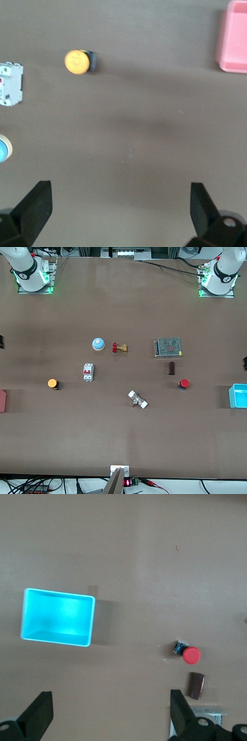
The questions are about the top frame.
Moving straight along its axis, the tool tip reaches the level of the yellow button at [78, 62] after 23.7 cm.
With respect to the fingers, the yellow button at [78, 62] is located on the left.
